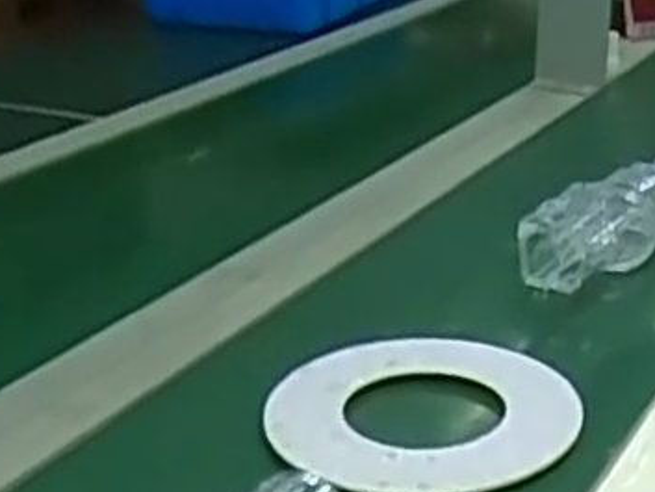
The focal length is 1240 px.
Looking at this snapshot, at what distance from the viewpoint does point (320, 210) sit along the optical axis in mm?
1114

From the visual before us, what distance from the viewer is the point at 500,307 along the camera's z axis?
1.070 m

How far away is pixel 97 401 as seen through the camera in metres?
0.855

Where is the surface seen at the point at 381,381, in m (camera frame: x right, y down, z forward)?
(0.036, 0.090, 0.828)

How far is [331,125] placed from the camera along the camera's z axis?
1.733 m

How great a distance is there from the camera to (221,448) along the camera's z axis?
0.822 meters

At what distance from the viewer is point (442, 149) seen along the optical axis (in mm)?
1323

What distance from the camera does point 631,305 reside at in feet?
3.224

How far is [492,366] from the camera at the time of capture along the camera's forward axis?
0.837m

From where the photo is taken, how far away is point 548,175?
128.6cm

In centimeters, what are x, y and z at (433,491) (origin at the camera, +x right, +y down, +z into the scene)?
(6.0, 13.9, 69.9)
